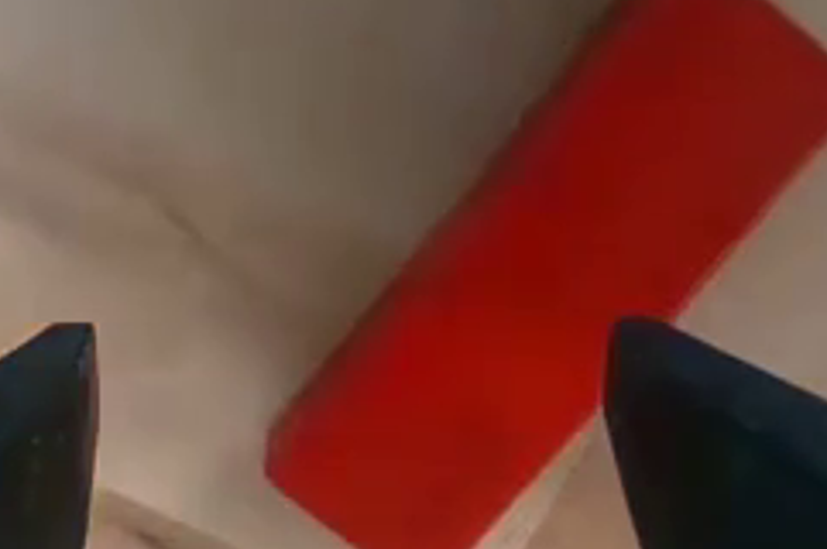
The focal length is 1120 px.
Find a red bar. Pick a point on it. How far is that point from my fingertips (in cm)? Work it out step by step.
Where the fingertips would meet: pixel (363, 369), depth ≈ 10.9 cm
Red bar: pixel (698, 101), depth ≈ 11.7 cm
Forward = object depth - fingertip depth = 11.7 - 10.9 = 0.8 cm
Right of the fingertips ≈ 3.6 cm
Down from the fingertips ≈ -2.7 cm
Straight-line distance = √(forward² + right² + down²) = √(0.8² + 3.6² + (-2.7)²) = 4.6 cm
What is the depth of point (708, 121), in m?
0.117
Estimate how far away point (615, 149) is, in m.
0.118
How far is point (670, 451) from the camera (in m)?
0.091
